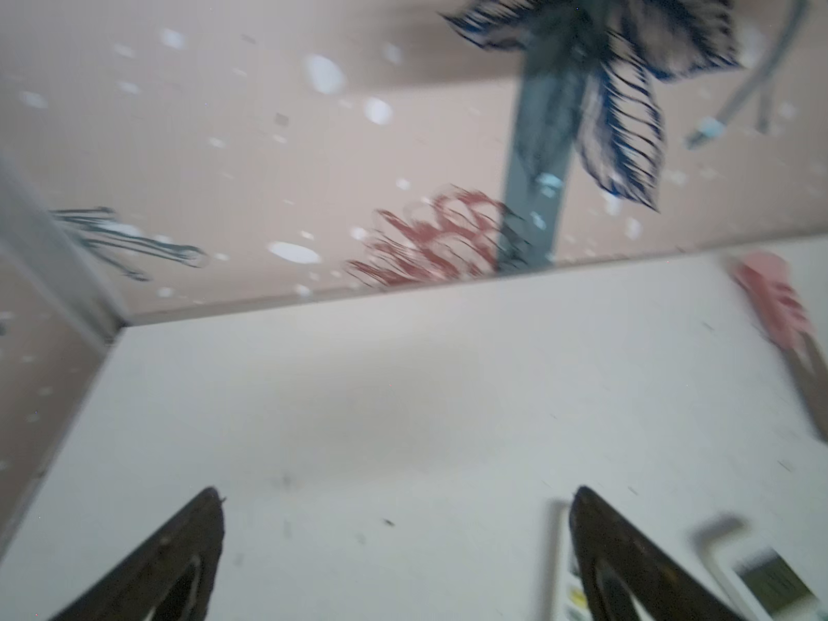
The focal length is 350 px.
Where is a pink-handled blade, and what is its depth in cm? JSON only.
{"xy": [763, 270], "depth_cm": 41.8}
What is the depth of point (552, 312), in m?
0.43
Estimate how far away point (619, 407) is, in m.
0.35
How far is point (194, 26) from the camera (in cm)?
31.0
